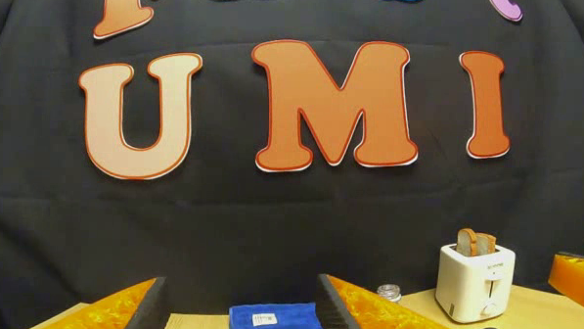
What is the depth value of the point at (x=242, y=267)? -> Roughly 67.4 cm
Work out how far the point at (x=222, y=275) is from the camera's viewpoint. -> Roughly 66.8 cm
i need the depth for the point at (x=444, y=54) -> Roughly 66.1 cm
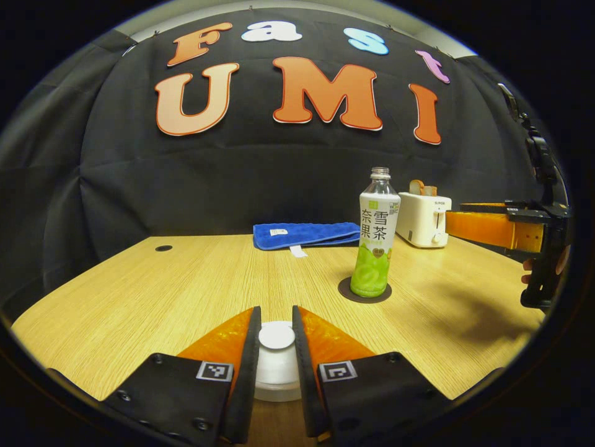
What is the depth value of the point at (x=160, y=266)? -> Roughly 39.3 cm
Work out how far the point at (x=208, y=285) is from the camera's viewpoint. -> Roughly 34.0 cm
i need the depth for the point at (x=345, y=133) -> Roughly 56.1 cm
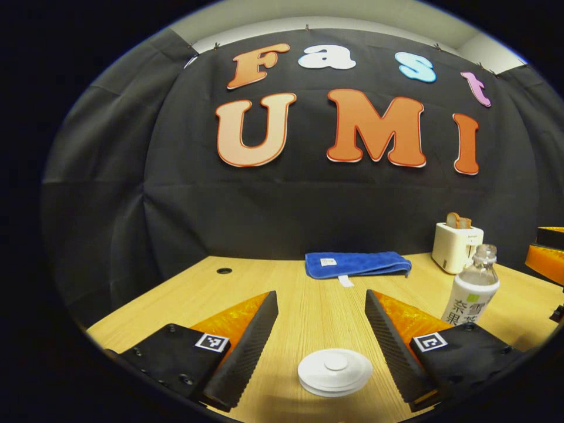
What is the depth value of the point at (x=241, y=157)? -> Roughly 64.7 cm
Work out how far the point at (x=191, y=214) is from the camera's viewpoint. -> Roughly 70.4 cm
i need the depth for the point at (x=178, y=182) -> Roughly 67.4 cm
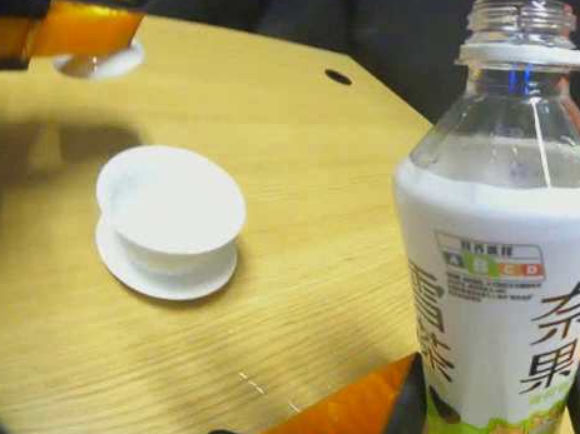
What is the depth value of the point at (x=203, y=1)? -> Roughly 80.3 cm
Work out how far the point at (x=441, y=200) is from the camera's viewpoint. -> Roughly 7.2 cm
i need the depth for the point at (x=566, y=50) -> Roughly 6.3 cm
